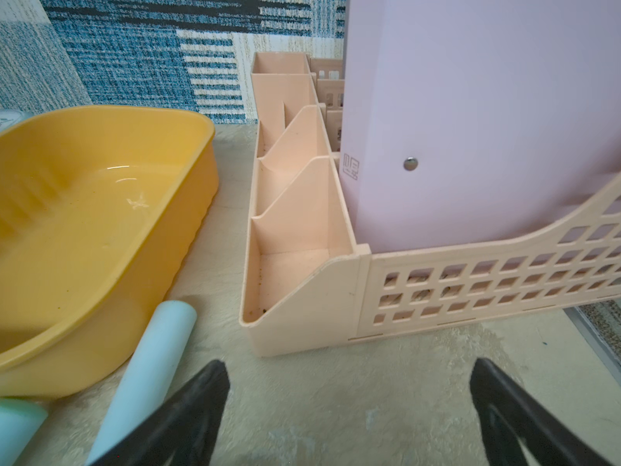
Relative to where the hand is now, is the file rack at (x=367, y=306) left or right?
Right
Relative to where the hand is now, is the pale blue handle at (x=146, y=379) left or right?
Left
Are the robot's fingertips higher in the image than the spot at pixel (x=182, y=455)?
Yes
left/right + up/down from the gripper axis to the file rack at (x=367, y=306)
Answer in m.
Right by 0.010 metres, then down by 0.021 metres
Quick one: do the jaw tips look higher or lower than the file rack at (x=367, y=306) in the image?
Lower
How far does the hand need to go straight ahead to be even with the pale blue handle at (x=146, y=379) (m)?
Around 0.032 metres
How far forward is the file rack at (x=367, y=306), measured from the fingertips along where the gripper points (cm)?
Around 6.0 centimetres
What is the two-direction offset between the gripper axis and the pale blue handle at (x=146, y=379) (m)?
Left by 0.112 metres, then down by 0.045 metres
